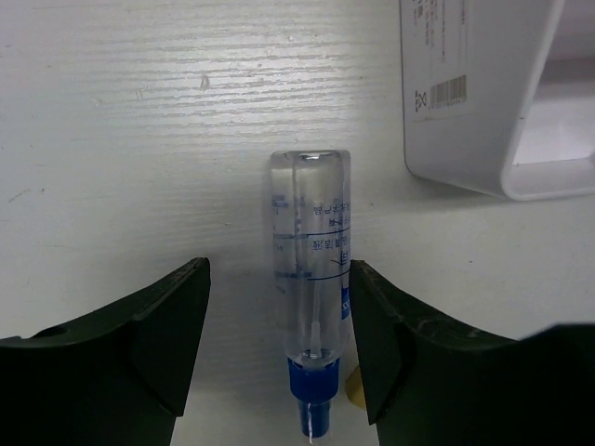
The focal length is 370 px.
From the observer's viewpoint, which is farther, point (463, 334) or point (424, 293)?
point (424, 293)

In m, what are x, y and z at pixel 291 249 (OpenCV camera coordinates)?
(0.000, 0.009, 0.146)

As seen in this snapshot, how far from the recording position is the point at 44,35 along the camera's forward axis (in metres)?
0.14

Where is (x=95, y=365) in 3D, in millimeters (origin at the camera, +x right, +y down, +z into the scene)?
(-35, 25, 65)

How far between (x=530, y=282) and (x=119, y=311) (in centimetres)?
18.7

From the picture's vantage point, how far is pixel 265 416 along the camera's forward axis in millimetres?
185

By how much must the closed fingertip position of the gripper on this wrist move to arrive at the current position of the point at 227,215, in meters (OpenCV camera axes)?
(-0.023, -0.022, 0.014)

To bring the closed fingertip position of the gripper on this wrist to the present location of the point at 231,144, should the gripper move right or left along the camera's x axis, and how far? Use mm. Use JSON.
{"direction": "left", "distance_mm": 20}

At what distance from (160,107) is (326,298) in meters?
0.10

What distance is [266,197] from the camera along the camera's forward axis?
0.16 m

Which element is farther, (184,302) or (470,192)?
(470,192)

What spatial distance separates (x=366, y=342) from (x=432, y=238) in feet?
0.27

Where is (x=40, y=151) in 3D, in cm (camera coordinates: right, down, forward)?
(-10.6, -3.2, 15.3)

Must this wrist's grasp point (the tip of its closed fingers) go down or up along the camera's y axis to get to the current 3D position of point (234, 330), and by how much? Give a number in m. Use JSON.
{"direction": "down", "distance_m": 0.033}

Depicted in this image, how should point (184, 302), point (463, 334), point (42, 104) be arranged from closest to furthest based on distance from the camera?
point (463, 334)
point (184, 302)
point (42, 104)

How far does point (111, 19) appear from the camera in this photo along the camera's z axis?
0.474 ft

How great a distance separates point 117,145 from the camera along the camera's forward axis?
0.15 meters

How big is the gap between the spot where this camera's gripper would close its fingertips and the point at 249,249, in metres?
0.02

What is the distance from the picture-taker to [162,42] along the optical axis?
0.15 meters

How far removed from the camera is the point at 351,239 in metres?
0.17

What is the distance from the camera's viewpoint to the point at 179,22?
147mm

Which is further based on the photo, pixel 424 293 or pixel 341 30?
pixel 424 293

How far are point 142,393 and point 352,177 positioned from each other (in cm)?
11.8

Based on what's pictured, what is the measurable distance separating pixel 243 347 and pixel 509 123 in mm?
144

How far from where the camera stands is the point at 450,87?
116mm

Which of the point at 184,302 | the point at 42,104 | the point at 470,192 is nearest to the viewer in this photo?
the point at 184,302

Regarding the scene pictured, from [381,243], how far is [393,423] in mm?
97
